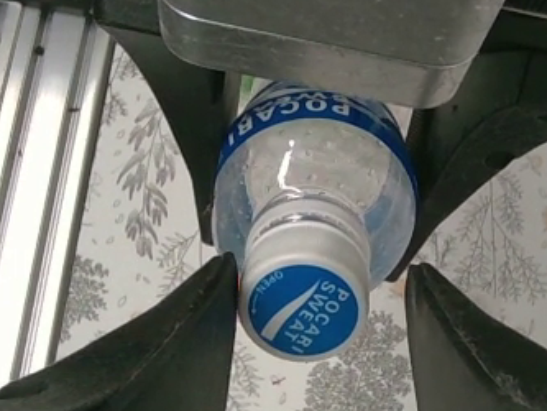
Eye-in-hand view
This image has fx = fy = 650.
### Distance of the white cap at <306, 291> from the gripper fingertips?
0.9 centimetres

